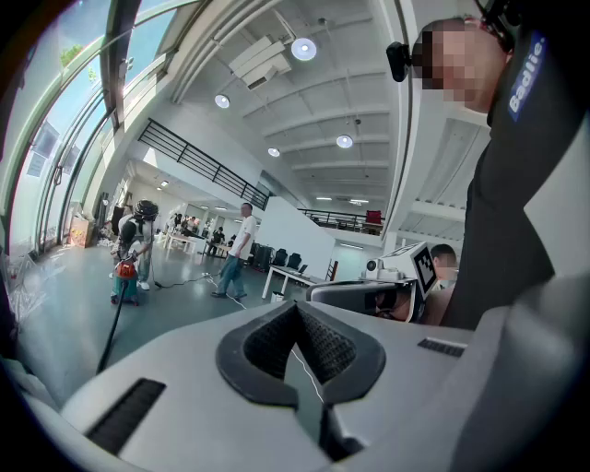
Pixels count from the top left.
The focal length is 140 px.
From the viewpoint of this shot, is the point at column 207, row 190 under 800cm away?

yes

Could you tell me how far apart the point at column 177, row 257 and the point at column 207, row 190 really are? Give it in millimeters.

2761mm

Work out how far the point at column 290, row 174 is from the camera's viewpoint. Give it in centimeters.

859.8cm

